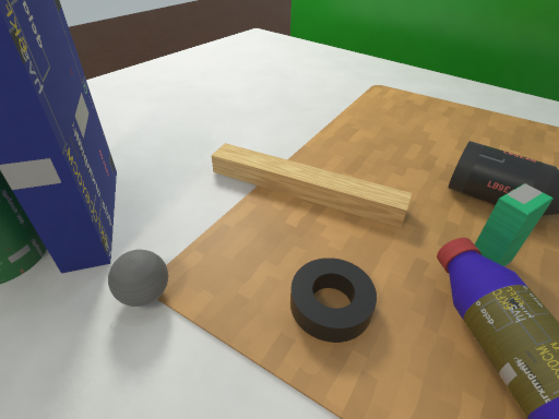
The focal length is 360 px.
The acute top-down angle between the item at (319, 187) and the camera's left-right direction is 25°.
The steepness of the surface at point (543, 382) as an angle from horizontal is 51°.
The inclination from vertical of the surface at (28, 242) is 4°.
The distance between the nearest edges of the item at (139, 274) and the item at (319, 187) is 15 centimeters.
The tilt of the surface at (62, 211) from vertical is 0°.
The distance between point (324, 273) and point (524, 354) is 13 centimeters.
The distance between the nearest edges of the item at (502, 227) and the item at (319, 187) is 6 centimeters.
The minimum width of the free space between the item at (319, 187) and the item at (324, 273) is 8 centimeters.
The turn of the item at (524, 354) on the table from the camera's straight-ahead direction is 12°.
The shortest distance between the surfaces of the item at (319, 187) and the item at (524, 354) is 6 centimeters.
